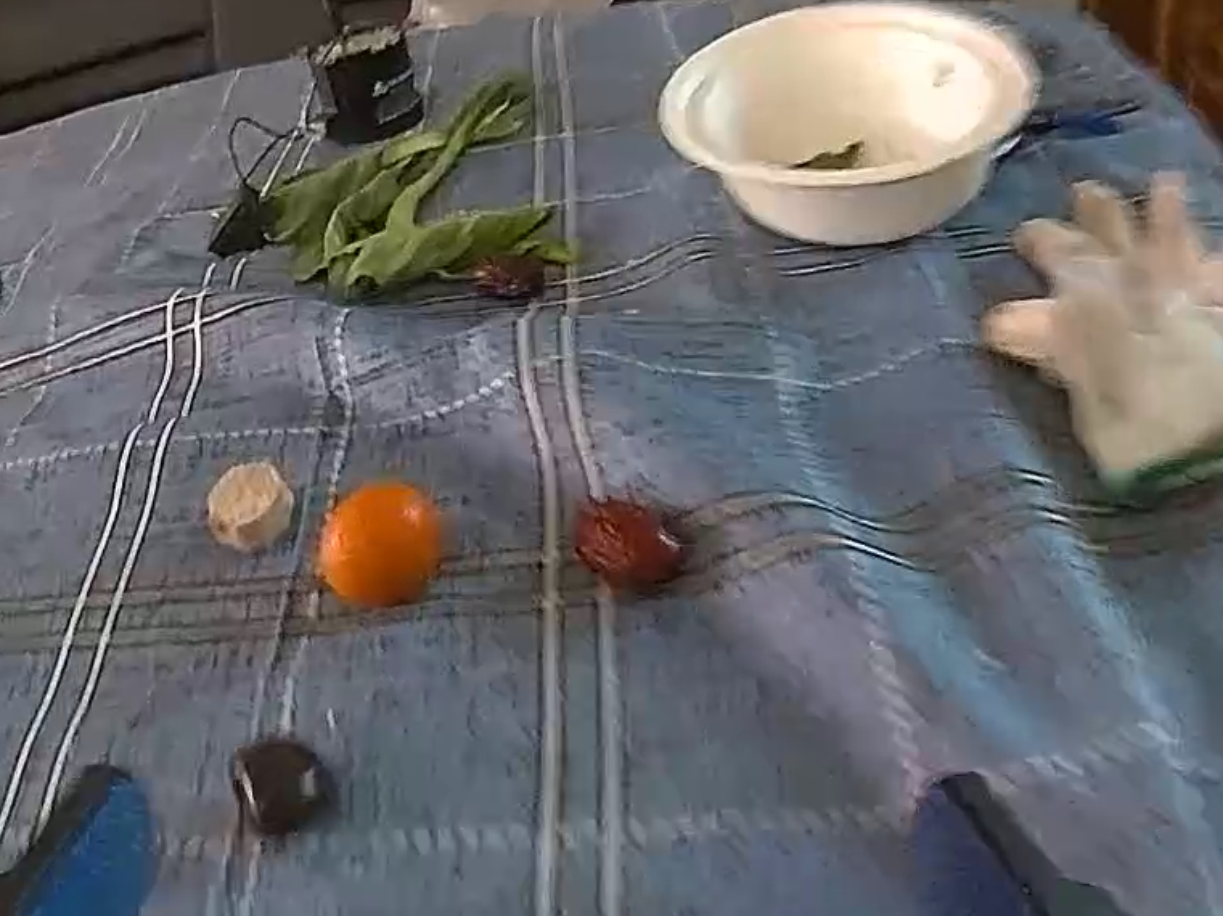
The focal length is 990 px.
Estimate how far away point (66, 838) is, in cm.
9.1
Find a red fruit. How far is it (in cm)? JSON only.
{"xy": [629, 543], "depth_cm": 26.0}
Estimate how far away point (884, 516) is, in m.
0.262
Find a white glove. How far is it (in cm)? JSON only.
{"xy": [1148, 330], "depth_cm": 26.4}
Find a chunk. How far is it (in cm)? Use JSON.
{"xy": [248, 503], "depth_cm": 29.7}
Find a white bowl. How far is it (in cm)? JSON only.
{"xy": [850, 137], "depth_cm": 40.0}
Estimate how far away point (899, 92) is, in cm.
38.6
